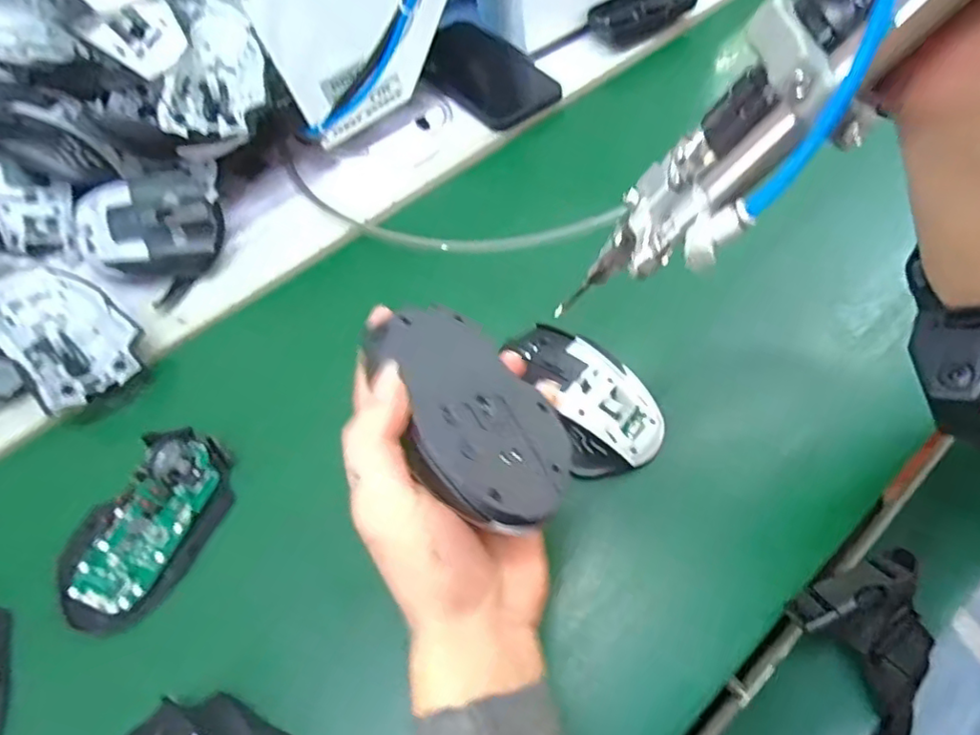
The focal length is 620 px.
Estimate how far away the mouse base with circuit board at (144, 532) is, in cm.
35.7
